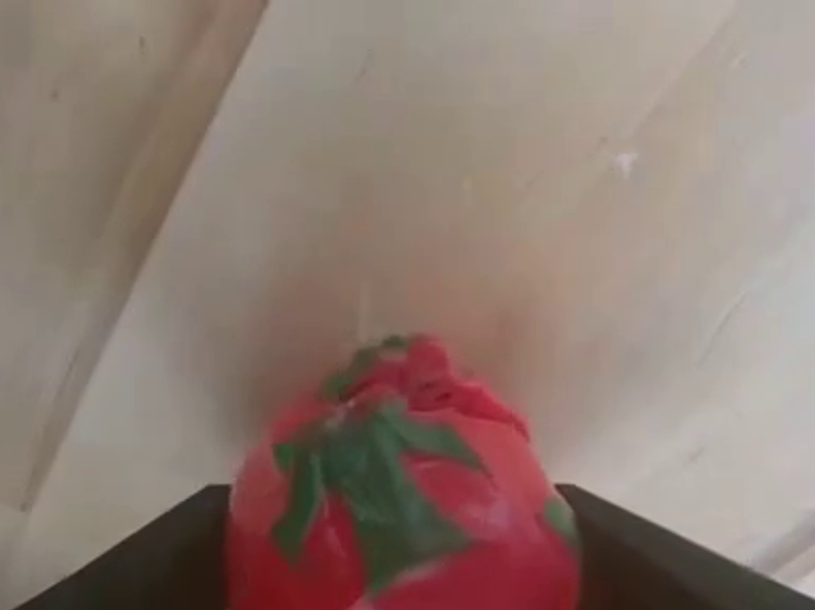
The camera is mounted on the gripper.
distance from fingertips to the red tomato (mm): 35
